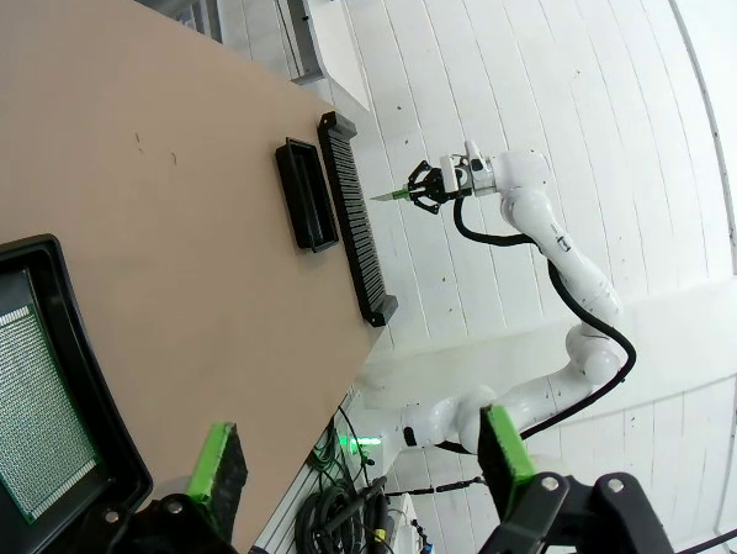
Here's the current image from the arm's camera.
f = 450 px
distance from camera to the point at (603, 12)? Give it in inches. 68.7
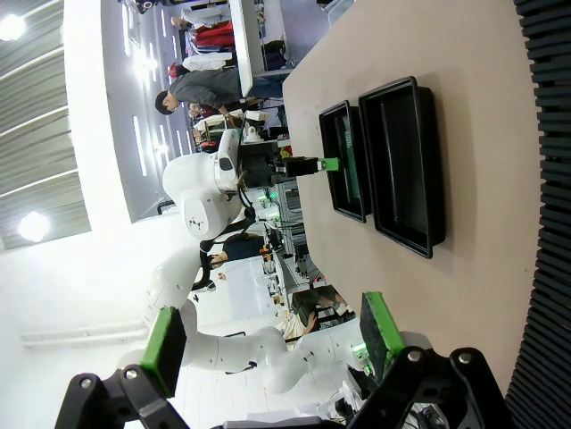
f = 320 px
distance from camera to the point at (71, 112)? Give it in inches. 141.7
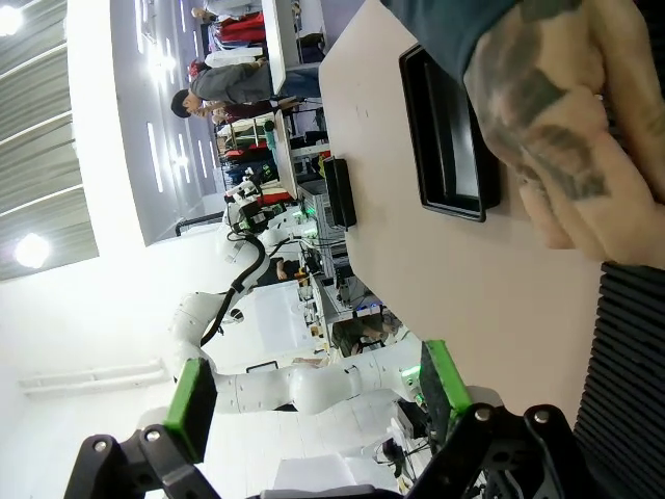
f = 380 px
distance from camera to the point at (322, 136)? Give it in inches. 132.7
